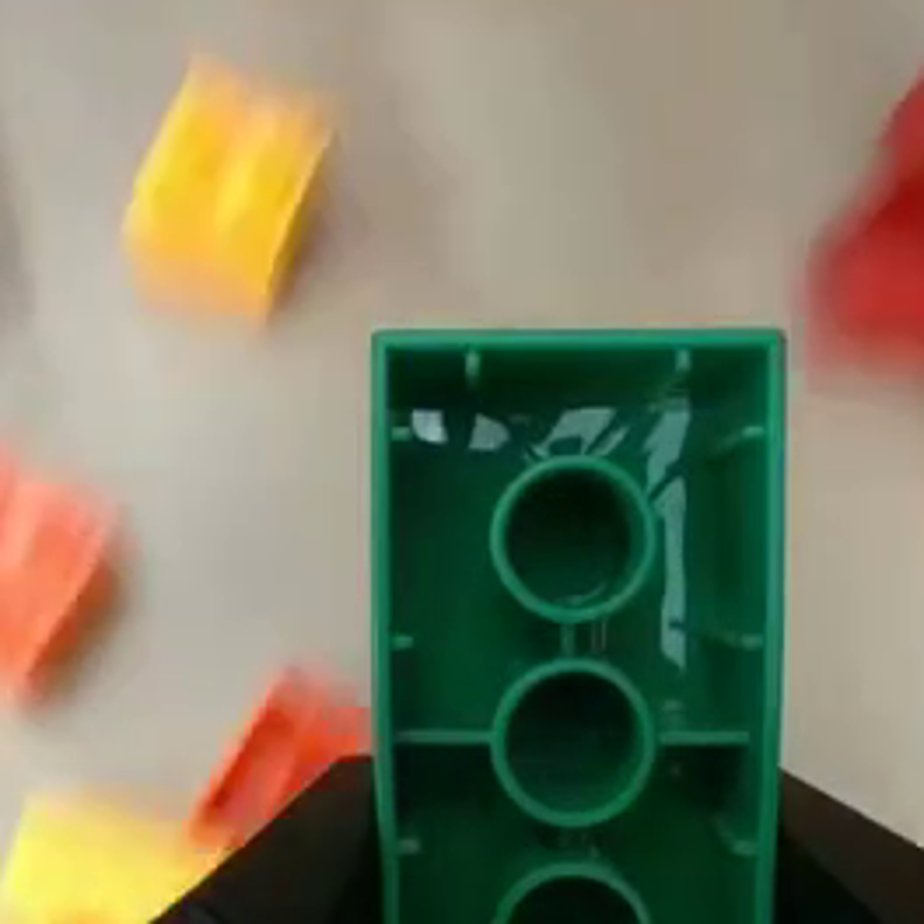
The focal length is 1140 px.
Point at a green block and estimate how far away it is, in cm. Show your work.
Location: (579, 449)
Edge pixels: (376, 738), (778, 738)
Size in pixels = 778 - 376 = 402 px
Physical size ≈ 3.0 cm
Depth = focal length * physical size / size in pixels = 1140 * 3.0 / 402 = 8.5 cm
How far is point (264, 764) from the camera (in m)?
0.20
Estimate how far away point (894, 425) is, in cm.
26.1
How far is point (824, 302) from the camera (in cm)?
26.0
